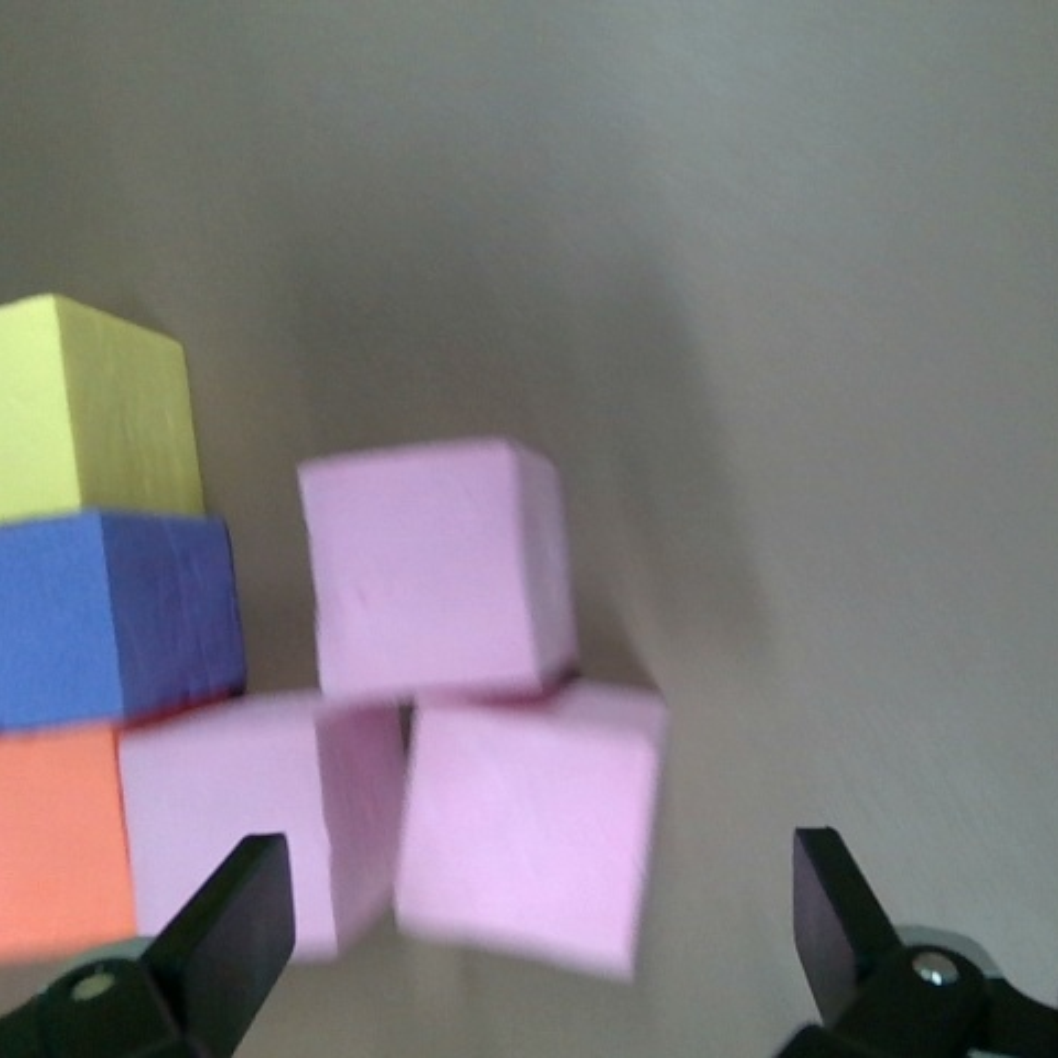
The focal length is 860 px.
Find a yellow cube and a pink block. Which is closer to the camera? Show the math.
Yellow cube: at (38, 406), depth: about 24.0 cm
Pink block: at (530, 816), depth: about 21.4 cm
Comparison: 21.4 < 24.0
Answer: pink block
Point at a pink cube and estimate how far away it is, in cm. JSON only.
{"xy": [303, 765], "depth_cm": 22.4}
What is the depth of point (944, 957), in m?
0.104
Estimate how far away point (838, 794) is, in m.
0.267
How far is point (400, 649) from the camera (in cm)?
22.1
